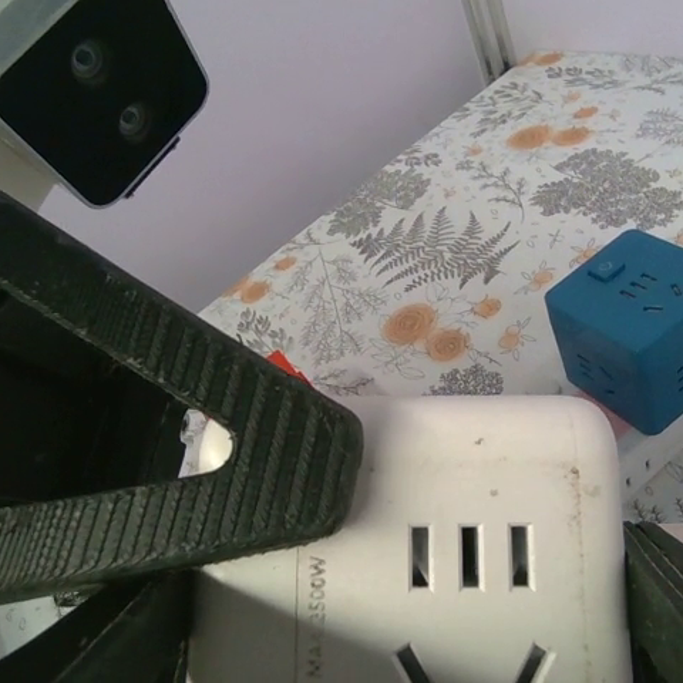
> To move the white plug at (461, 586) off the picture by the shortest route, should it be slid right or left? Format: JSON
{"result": "right"}
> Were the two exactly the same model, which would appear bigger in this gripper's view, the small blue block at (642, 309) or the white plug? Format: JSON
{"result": "the white plug"}
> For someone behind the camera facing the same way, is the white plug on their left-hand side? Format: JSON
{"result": "no"}
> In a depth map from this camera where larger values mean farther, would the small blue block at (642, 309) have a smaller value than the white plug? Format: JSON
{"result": "no"}
